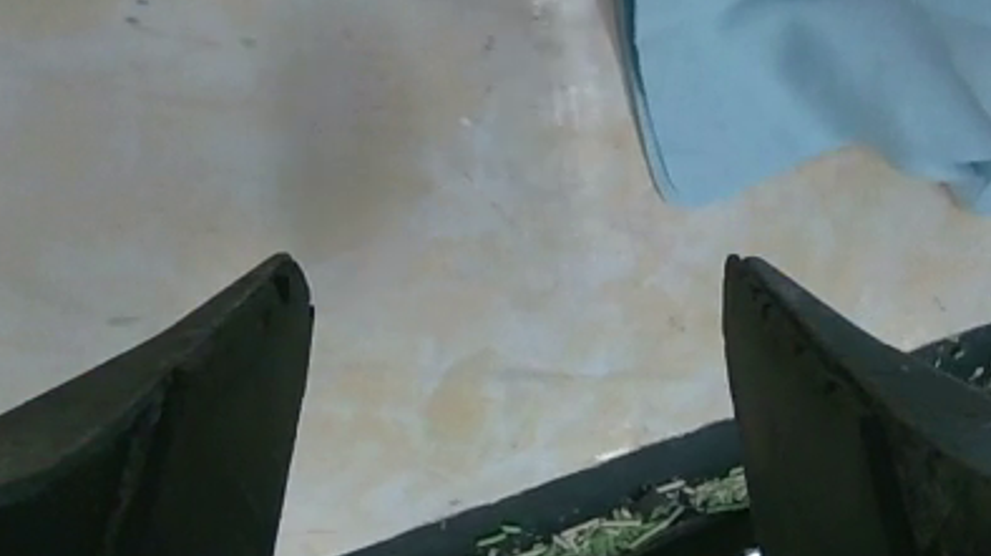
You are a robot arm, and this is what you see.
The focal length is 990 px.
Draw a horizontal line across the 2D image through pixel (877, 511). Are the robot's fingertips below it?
No.

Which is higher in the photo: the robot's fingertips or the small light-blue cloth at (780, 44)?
The small light-blue cloth at (780, 44).

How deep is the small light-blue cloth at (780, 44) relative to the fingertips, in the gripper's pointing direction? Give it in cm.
8.0 centimetres.

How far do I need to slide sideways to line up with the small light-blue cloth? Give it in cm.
Right 5.9 centimetres.

